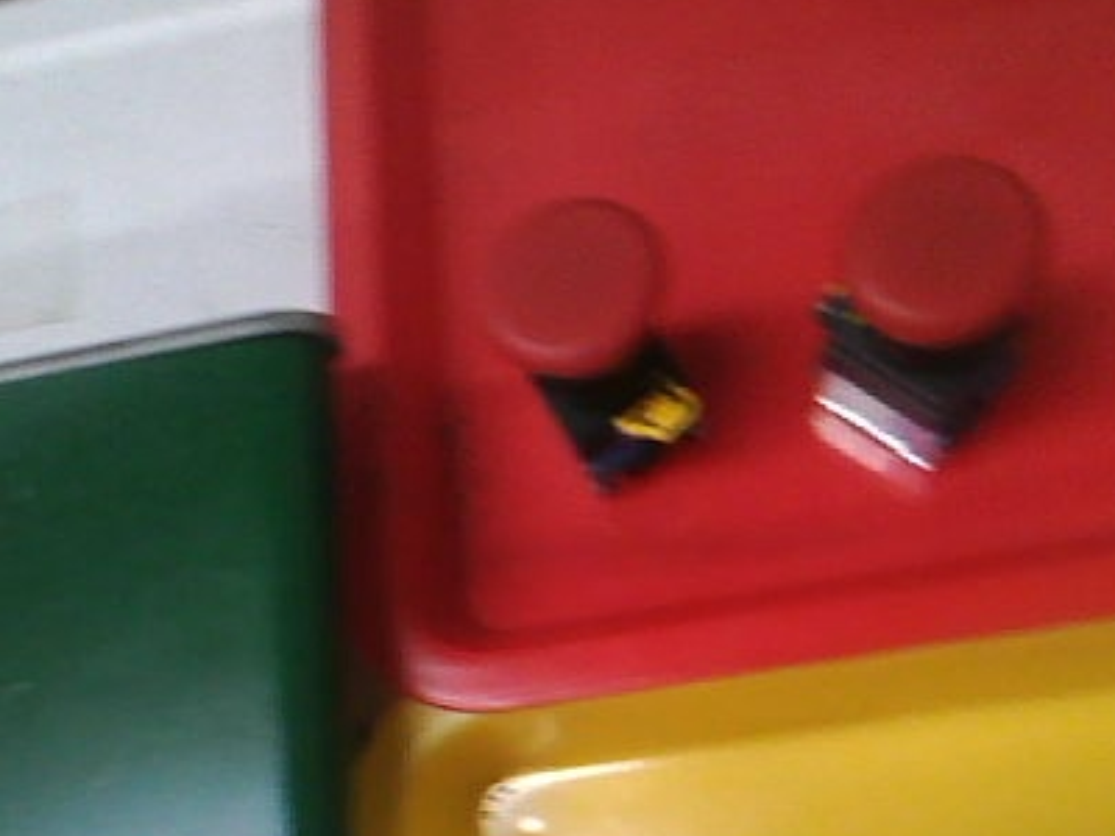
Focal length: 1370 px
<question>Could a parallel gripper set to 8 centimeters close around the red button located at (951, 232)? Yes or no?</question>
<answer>yes</answer>
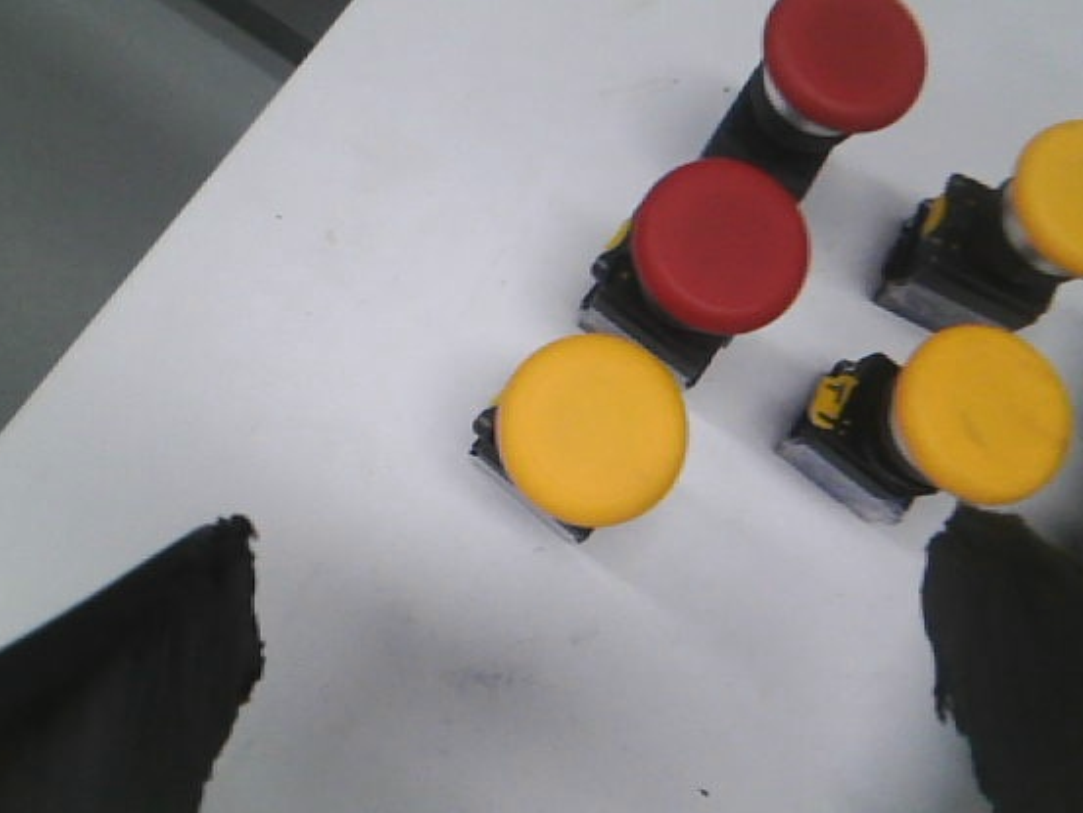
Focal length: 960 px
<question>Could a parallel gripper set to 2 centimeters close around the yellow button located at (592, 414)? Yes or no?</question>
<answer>no</answer>
